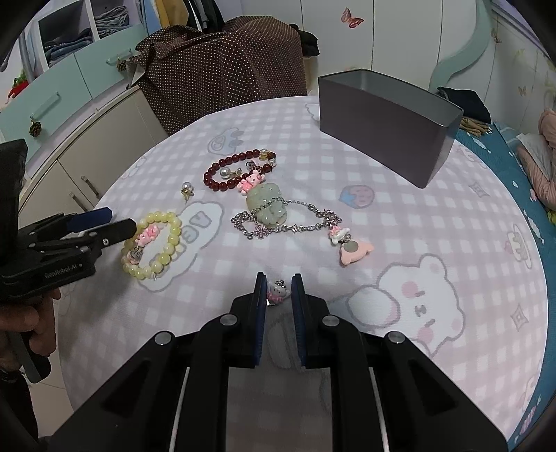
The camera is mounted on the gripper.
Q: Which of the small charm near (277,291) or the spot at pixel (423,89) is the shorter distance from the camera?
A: The small charm near (277,291)
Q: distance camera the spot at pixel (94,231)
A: About 12.2cm
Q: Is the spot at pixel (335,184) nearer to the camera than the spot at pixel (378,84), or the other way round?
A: The spot at pixel (335,184)
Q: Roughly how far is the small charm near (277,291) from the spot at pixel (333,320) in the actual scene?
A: About 6.0cm
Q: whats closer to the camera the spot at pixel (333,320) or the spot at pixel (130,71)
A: The spot at pixel (333,320)
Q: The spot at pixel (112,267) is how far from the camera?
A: About 16.0cm
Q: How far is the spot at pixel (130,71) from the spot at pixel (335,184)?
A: About 91.8cm
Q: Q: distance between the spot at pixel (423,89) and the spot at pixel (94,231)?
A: About 35.3cm
